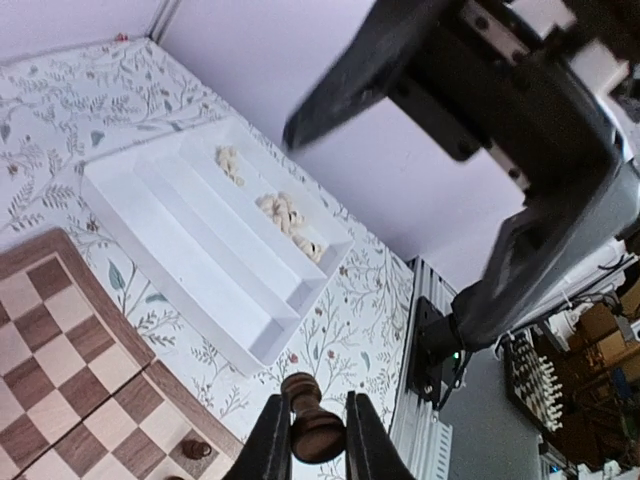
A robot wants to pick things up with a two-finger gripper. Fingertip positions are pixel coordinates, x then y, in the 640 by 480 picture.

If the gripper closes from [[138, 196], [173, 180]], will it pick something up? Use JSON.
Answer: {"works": false, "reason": "off_balance"}

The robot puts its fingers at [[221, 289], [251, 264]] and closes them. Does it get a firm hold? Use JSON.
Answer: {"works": false, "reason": "off_balance"}

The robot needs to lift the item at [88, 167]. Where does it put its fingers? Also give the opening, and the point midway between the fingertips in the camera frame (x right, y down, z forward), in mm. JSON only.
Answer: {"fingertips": [[280, 263], [325, 304]], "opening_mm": 76, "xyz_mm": [-17, 60, 416]}

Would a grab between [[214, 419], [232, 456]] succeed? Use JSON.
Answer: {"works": false, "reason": "misses"}

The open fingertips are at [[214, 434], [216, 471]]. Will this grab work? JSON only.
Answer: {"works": false, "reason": "slips"}

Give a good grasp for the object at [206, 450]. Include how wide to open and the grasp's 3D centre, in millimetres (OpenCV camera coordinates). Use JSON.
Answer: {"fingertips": [[194, 428], [204, 472]], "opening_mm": 35, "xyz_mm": [-88, 161, 210]}

